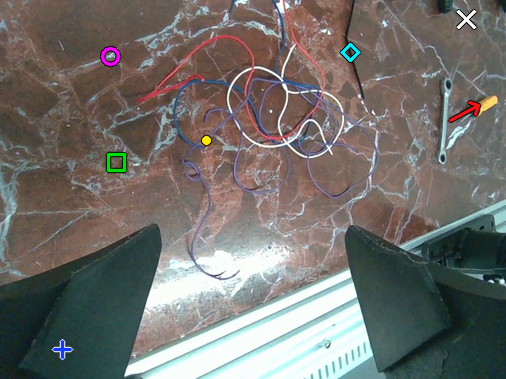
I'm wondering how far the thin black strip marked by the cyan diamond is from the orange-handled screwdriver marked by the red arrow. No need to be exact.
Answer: 11 in.
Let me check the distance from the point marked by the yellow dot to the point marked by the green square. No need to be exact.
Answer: 3 in.
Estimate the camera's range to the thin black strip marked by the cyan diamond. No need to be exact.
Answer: 16 in.
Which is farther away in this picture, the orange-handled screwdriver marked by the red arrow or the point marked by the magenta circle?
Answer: The orange-handled screwdriver marked by the red arrow.
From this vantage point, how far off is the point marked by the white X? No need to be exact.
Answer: 20 in.
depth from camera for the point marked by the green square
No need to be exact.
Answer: 11 in.
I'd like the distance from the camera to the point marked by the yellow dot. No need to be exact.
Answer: 12 in.
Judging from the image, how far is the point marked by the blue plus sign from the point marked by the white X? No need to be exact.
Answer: 27 in.
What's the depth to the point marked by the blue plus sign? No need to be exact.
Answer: 3 in.
